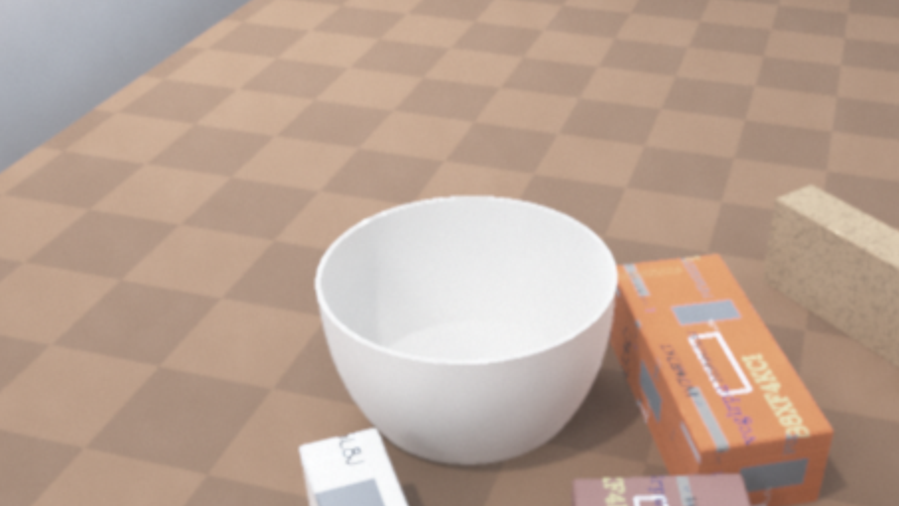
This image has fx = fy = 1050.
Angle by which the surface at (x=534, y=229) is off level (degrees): 88
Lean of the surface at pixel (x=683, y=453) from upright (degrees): 0
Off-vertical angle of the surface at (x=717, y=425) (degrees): 90
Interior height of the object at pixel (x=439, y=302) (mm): 57
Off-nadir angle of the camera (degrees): 58
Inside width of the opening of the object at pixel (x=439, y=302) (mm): 113
